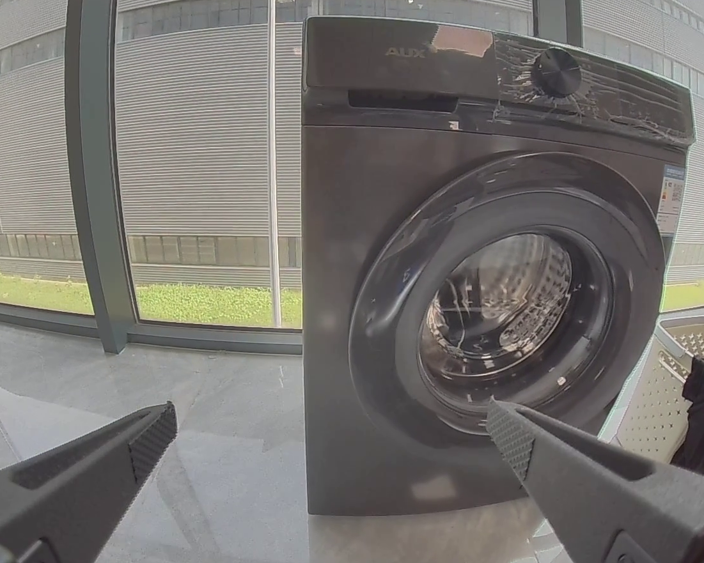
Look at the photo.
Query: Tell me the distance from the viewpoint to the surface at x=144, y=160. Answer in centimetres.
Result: Estimated at 92.3 centimetres.
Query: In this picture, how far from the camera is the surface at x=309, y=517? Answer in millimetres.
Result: About 608 millimetres.
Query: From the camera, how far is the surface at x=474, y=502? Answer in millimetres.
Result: That's 612 millimetres.
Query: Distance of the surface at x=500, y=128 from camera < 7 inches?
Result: no
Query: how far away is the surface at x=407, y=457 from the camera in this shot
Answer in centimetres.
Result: Around 53.0 centimetres.
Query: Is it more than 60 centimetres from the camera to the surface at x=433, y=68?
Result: no
